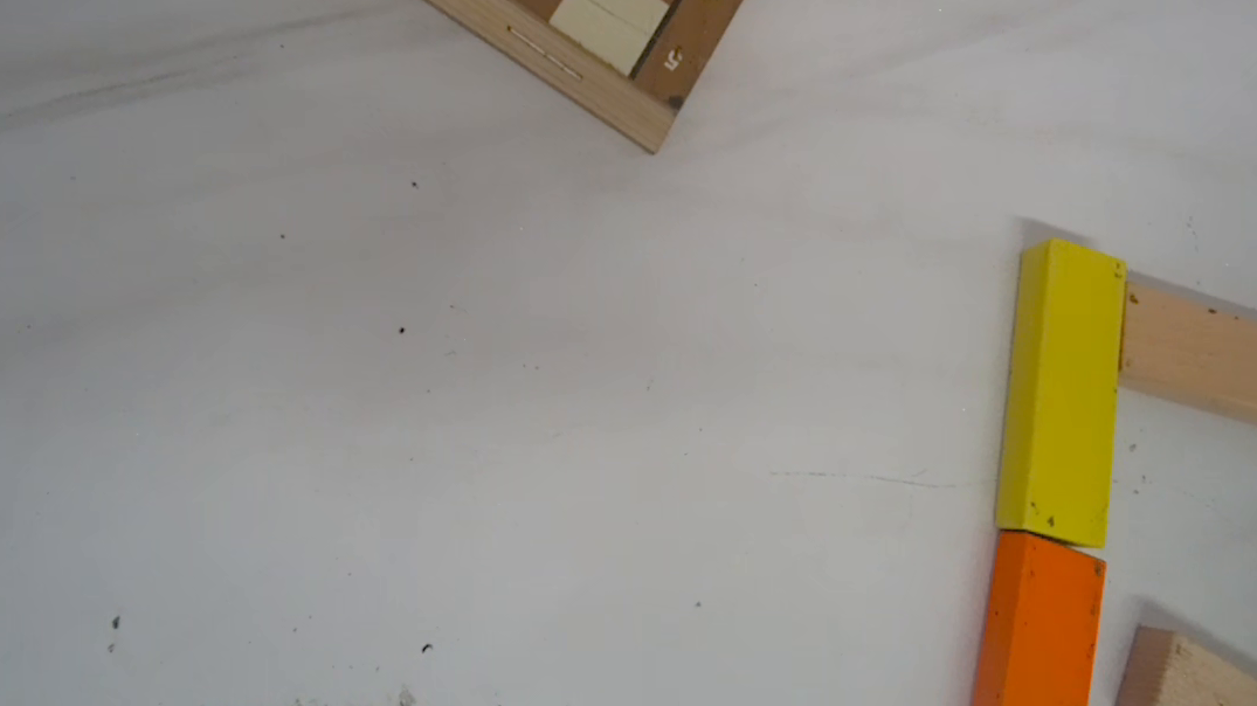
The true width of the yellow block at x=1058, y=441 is 3.3 centimeters.
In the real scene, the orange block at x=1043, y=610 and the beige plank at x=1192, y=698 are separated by 5.6 centimeters, point to point.
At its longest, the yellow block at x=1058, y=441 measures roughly 8.9 centimeters.
